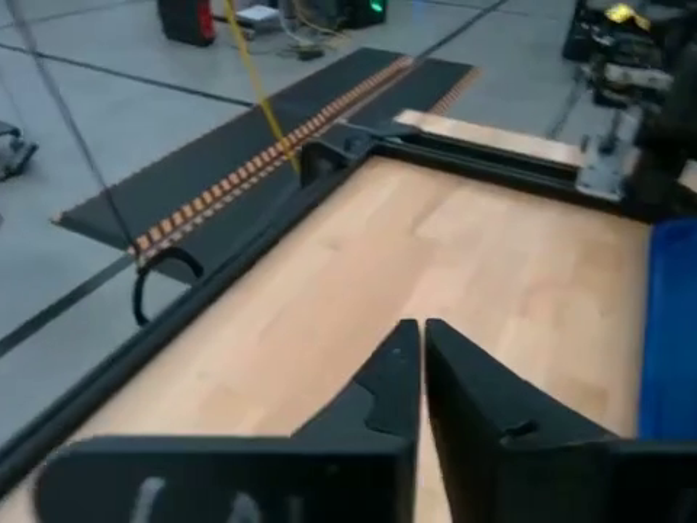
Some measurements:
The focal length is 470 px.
Compare the depth of point column 500, row 114 and point column 193, row 189; which is closer to the camera?
(1) point column 500, row 114
(2) point column 193, row 189
(2)
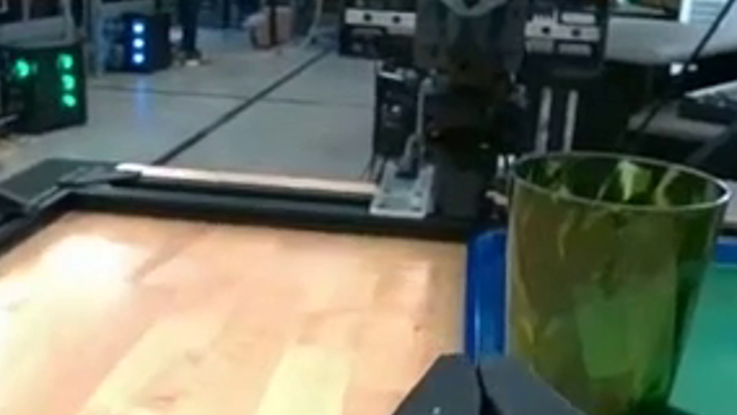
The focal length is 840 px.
Compare the depth of point column 611, row 245 and point column 240, row 11; which is closer to the camera?
(1) point column 240, row 11
(2) point column 611, row 245
(2)
